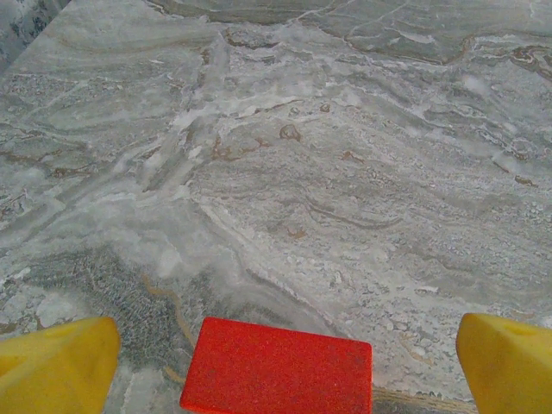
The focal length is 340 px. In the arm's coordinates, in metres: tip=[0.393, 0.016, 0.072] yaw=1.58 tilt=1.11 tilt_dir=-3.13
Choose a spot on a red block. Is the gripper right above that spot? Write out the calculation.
Red block: at (250, 368)
Going straight down, the gripper lands at: (286, 358)
Gap right in the image ≈ -0.012 m
Gap up in the image ≈ -0.003 m
Image right, in the arm's axes = (cos(yaw), sin(yaw)) = (cos(1.58), sin(1.58)) = (-0.009, 1.000)
Image up, in the arm's axes = (-sin(yaw), cos(yaw)) = (-1.000, -0.009)
Move = gap right * image right + gap up * image up = -0.012 * (-0.009, 1.000) + (-0.003) * (-1.000, -0.009) = (0.003, -0.012) m
Goal = tip + move = (0.393, 0.016) + (0.003, -0.012) = (0.396, 0.004) m
Distance to move = sqrt(0.003^2 + (-0.012)^2) = 0.012 m
Lined up (within 0.02 m)? 0.012 < 0.02, so yes
